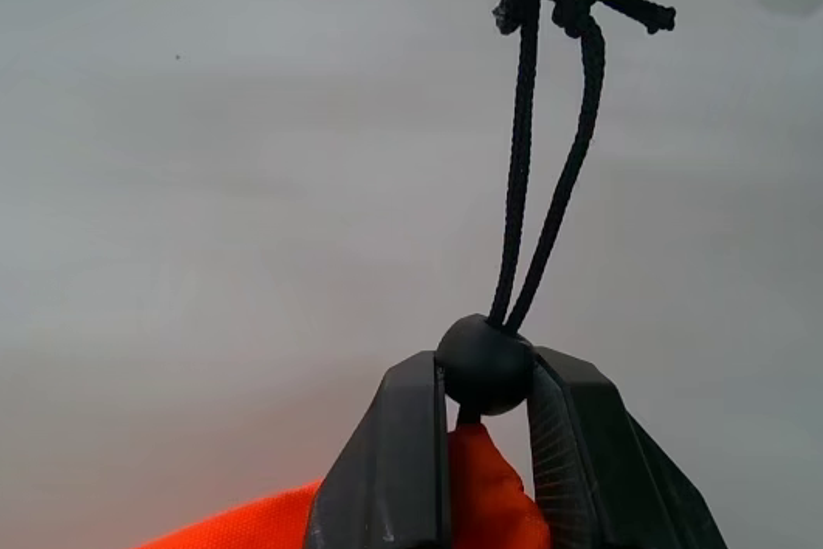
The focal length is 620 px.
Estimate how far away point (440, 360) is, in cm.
9.6
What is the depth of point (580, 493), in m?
0.07
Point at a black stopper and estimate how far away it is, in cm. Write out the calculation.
Position in the image: (485, 362)
Edges: (438, 345), (527, 393)
Apparent size = √((527 − 438)² + (393 − 345)²) = 101 px
Real size ≈ 1.6 cm
Depth = focal length × real size / apparent size = 620 × 1.6 / 101 = 9.8 cm
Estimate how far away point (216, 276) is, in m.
0.15
